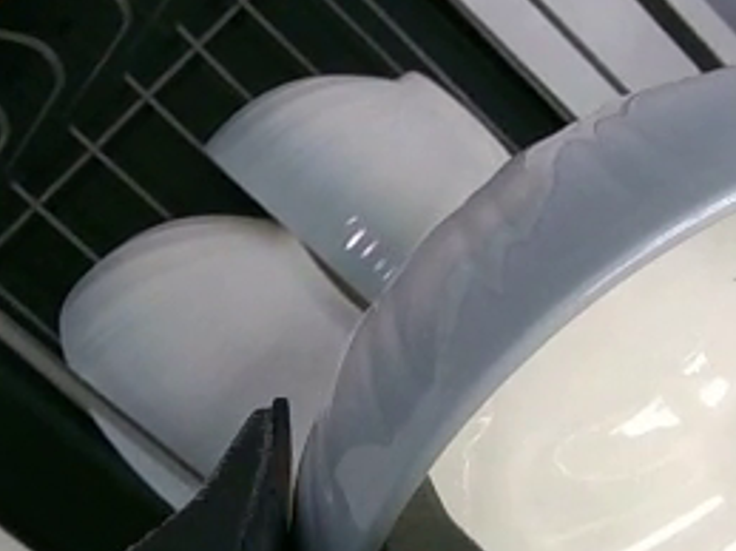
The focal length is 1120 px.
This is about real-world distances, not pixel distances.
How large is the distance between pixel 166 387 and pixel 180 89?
15.3cm

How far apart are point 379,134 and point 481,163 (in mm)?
34

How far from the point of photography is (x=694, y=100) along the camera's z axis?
0.111 metres

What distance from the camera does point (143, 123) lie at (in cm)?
39.9

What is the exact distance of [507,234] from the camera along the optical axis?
0.353ft

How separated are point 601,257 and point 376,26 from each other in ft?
1.261

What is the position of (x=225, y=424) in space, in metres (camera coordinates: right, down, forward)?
(-0.037, 0.039, 0.292)

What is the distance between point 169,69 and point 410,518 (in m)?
0.330

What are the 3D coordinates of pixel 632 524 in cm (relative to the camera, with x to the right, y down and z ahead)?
(4.1, 3.8, 16.9)

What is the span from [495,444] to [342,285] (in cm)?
16.0

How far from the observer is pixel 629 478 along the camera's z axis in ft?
0.549

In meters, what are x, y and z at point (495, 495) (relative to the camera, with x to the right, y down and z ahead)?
(0.019, 0.032, 0.161)

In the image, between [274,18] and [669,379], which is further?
[274,18]

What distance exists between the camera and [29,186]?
0.375 metres

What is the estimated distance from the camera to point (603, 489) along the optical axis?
0.167 m

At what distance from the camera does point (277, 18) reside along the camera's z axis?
0.439 metres

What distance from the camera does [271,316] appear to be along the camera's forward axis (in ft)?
0.993

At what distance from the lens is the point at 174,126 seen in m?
0.404

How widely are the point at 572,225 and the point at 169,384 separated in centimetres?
20.7
